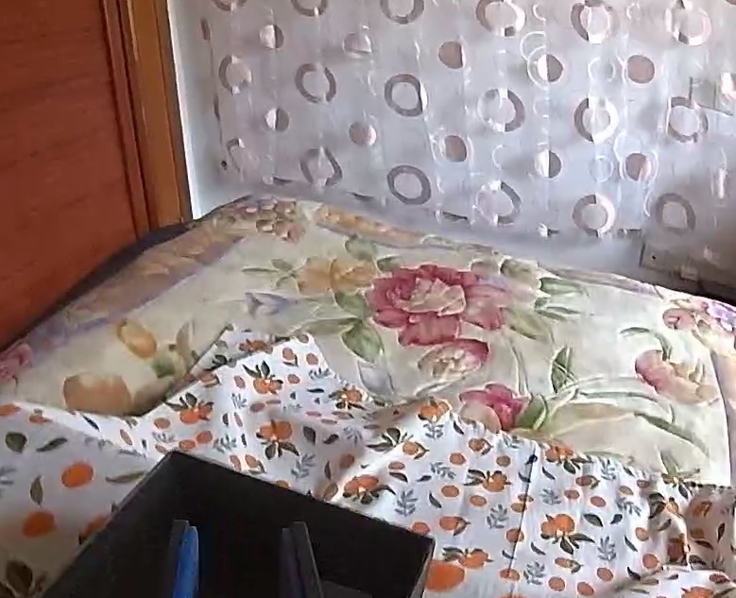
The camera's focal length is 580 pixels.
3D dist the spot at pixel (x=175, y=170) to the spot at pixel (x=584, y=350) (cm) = 176.4
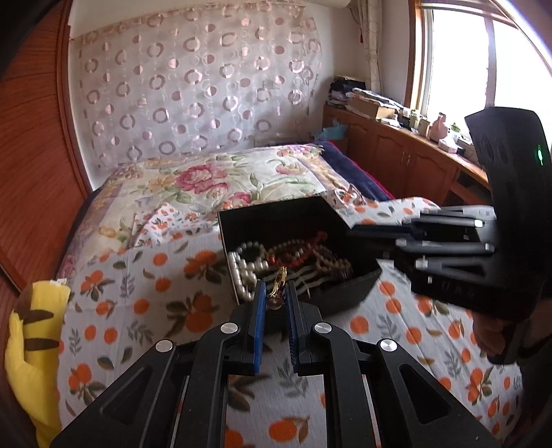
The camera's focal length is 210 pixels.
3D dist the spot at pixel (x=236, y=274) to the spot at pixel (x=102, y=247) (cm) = 63.2
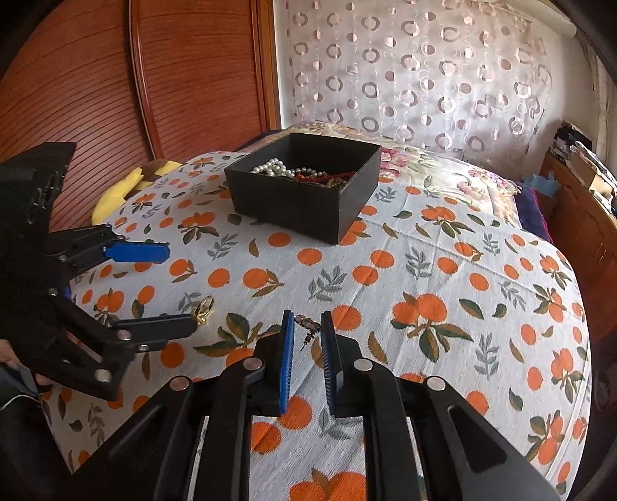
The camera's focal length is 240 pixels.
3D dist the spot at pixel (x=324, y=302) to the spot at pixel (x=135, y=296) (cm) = 17.6
